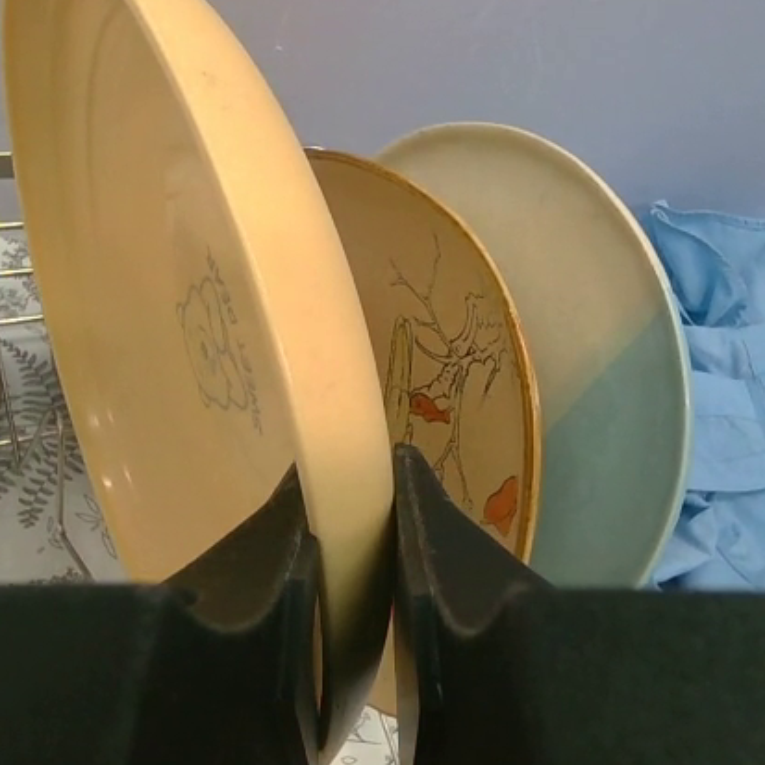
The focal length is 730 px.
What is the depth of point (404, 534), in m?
0.098
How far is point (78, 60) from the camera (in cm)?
18.2
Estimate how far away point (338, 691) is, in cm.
10.5
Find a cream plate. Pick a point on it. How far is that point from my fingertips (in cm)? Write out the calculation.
Where the fingertips would meet: at (362, 463), depth ≈ 14.9 cm
Cream plate: at (576, 260), depth ≈ 23.5 cm
Forward = object depth - fingertip depth = 23.5 - 14.9 = 8.6 cm
Right of the fingertips ≈ 6.9 cm
Down from the fingertips ≈ -5.4 cm
Straight-line distance = √(forward² + right² + down²) = √(8.6² + 6.9² + (-5.4)²) = 12.3 cm
